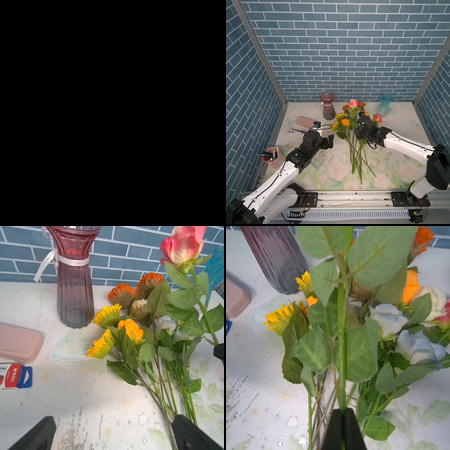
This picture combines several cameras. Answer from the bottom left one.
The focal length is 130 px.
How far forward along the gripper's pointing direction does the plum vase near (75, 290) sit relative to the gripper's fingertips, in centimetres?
Approx. 24.0 centimetres.

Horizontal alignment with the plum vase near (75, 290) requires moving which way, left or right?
Left.

